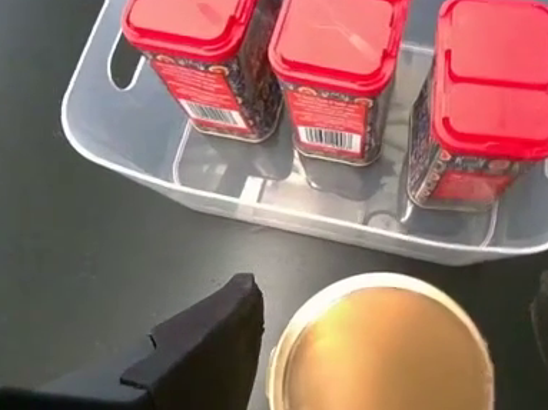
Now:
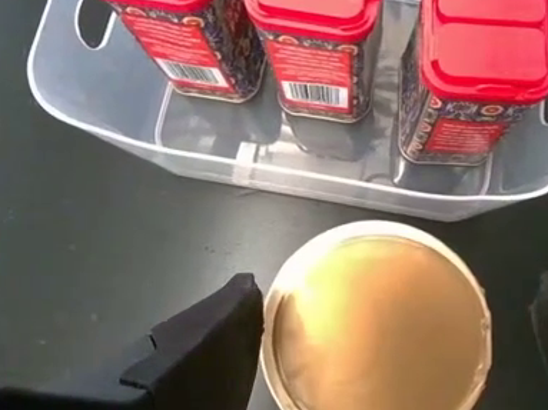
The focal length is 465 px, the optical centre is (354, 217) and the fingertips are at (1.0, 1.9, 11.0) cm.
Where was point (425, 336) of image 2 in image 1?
[429, 385]
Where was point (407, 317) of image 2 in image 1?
[411, 366]
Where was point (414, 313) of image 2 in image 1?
[418, 362]
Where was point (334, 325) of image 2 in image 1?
[340, 373]
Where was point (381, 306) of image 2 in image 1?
[386, 357]
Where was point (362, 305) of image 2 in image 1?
[368, 355]
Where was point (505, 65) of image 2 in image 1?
[513, 124]
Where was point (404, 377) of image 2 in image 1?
out of view
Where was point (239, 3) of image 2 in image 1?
[262, 53]
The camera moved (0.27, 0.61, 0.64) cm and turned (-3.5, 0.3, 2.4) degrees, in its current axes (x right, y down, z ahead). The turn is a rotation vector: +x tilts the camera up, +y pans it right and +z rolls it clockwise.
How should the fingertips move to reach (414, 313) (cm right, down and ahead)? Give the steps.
Same point in image 1: (418, 362)
Lens distortion: small, but the point shifts too little to triangulate reliably
Depth: about 11.6 cm
Right of the camera = (x - centre x) * depth / focal length = (414 - 354) * 11.6 / 465 = 1.5 cm
Down from the camera = (y - centre y) * depth / focal length = (313 - 217) * 11.6 / 465 = 2.4 cm
Offset = (right, down, depth) - fingertips = (1.5, 2.4, 11.6) - (1.0, 1.9, 11.0) = (0.5, 0.5, 0.6) cm
Between the fingers? yes
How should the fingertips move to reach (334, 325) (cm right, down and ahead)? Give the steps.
Same point in image 1: (340, 373)
Lens distortion: small, but the point shifts too little to triangulate reliably
Depth: about 11.5 cm
Right of the camera = (x - centre x) * depth / focal length = (334 - 354) * 11.5 / 465 = -0.5 cm
Down from the camera = (y - centre y) * depth / focal length = (325 - 217) * 11.5 / 465 = 2.7 cm
Offset = (right, down, depth) - fingertips = (-0.5, 2.7, 11.5) - (1.0, 1.9, 11.0) = (-1.5, 0.8, 0.5) cm
Between the fingers? yes
